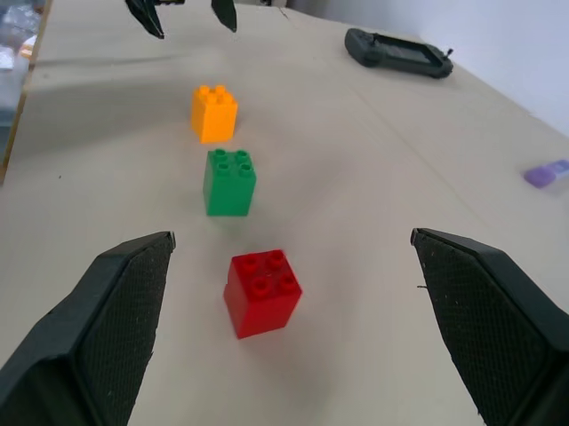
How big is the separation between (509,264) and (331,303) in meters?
0.165

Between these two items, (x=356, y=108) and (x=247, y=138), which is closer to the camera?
(x=247, y=138)

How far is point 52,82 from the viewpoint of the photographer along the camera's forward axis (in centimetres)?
33.6

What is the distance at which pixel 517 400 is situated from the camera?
6.2cm

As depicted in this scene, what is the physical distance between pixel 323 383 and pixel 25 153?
26.6 cm

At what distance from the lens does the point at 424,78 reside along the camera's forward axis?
0.649m

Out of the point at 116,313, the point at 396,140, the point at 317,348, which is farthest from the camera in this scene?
the point at 396,140

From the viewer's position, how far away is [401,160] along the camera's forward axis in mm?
393

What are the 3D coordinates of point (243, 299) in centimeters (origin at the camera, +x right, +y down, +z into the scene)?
(-1.8, 4.7, 18.5)

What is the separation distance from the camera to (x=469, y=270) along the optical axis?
74mm

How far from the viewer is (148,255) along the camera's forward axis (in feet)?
0.273

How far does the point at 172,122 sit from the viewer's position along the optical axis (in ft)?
1.101

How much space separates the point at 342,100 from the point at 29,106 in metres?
0.355

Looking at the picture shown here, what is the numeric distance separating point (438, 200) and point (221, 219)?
0.741 feet

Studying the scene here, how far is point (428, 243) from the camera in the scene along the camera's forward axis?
0.094m

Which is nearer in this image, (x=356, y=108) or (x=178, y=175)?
(x=178, y=175)

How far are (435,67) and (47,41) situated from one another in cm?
62.0

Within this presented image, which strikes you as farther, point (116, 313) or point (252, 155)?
point (252, 155)

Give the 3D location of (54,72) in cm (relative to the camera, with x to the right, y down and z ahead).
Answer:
(-22.4, -14.1, 34.9)

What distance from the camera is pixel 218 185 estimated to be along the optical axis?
9.59 inches

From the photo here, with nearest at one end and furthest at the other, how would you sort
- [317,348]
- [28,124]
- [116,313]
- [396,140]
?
1. [116,313]
2. [317,348]
3. [28,124]
4. [396,140]

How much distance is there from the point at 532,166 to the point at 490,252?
0.502 m

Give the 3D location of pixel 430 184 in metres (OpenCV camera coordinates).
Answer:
(0.164, -0.029, 0.371)
